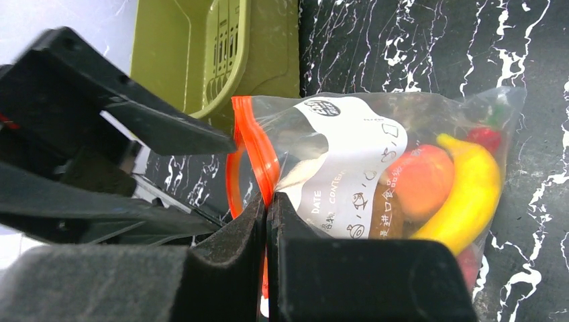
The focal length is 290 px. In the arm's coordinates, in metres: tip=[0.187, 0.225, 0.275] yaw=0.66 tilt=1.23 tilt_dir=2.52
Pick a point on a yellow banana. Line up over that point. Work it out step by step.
Yellow banana: pixel (459, 221)
Where the gripper would land: (410, 218)
Gap right in the image ≈ 0.062 m
Gap up in the image ≈ -0.009 m
Image right, in the arm's axes = (cos(yaw), sin(yaw)) = (cos(0.66), sin(0.66)) = (0.790, 0.613)
Image up, in the arm's axes = (-sin(yaw), cos(yaw)) = (-0.613, 0.790)
Move = gap right × image right + gap up × image up = 0.062 × (0.790, 0.613) + (-0.009) × (-0.613, 0.790) = (0.054, 0.031) m
New position = tip + move = (0.187, 0.225) + (0.054, 0.031) = (0.241, 0.256) m
Distance to move = √(0.054² + 0.031²) = 0.062 m
Already lined up (within 0.02 m)? 0.062 ≥ 0.02, so no
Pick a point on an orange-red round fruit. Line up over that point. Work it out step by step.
Orange-red round fruit: pixel (431, 166)
Where the gripper would land: (410, 218)
Gap right in the image ≈ 0.051 m
Gap up in the image ≈ 0.036 m
Image right, in the arm's axes = (cos(yaw), sin(yaw)) = (cos(0.66), sin(0.66)) = (0.790, 0.613)
Image up, in the arm's axes = (-sin(yaw), cos(yaw)) = (-0.613, 0.790)
Move = gap right × image right + gap up × image up = 0.051 × (0.790, 0.613) + 0.036 × (-0.613, 0.790) = (0.018, 0.060) m
New position = tip + move = (0.187, 0.225) + (0.018, 0.060) = (0.205, 0.285) m
Distance to move = √(0.018² + 0.060²) = 0.063 m
Already lined up (within 0.02 m)? 0.063 ≥ 0.02, so no
